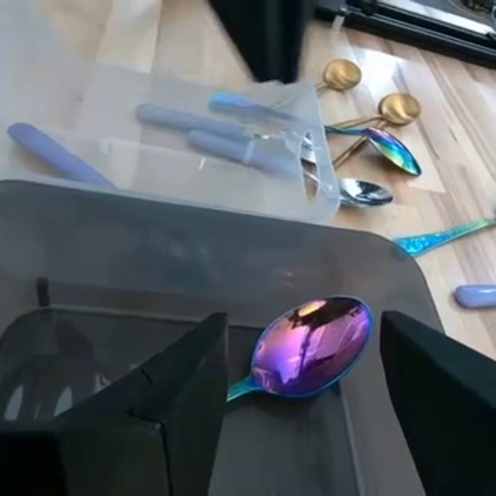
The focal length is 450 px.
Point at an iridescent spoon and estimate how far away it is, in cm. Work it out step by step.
Position in the image: (314, 339)
Endpoints: (277, 319), (320, 391)
Span in the image = √((320 - 277)² + (391 - 319)²) = 84 px
Actual span ≈ 4.0 cm
Distance from the camera = focal length × actual span / span in the image = 450 × 4.0 / 84 = 21.4 cm
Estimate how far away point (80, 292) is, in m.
0.222
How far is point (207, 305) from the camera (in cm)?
24.6
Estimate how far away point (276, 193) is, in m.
0.335
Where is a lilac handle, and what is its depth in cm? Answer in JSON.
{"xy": [476, 295], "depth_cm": 32.2}
